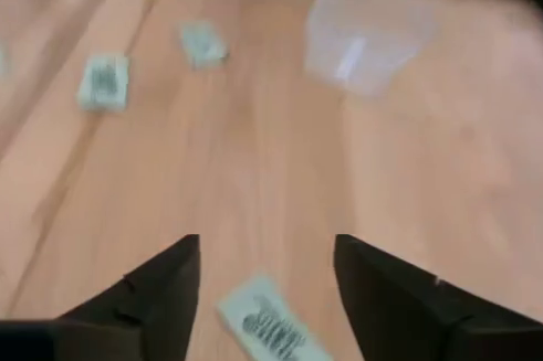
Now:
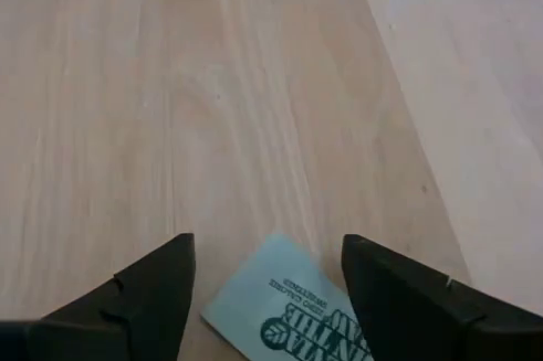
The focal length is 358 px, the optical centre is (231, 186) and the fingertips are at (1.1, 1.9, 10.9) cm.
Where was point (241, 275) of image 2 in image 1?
[237, 291]
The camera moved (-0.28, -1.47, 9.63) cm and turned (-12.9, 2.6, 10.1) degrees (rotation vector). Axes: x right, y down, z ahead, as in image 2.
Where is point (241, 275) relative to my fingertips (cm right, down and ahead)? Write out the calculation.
Match in image 1: (237, 291)
Lens distortion: small
With the camera's turn undone = (237, 291) rotated by (12.9, -2.6, -10.1) degrees = (232, 207)
Shift in y = 207 - 275 = -68 px
Pixels from centre = 207 - 186 = 21 px
Depth = (focal length * move down - pixels from centre * move ahead) / shift = (358 * (-1.47) - 21 * 9.63) / (-68) = (-526.26 - 202.23) / (-68) = -728.49 / (-68) = 10.7 cm
Right of the camera = (x - centre x) * depth / focal length = (241 - 231) * 10.7 / 358 = 0.3 cm
Down from the camera = (y - centre y) * depth / focal length = (275 - 186) * 10.7 / 358 = 2.7 cm
Offset = (right, down, depth) - fingertips = (0.3, 2.7, 10.7) - (1.1, 1.9, 10.9) = (-0.8, 0.8, -0.2) cm
Between the fingers? yes
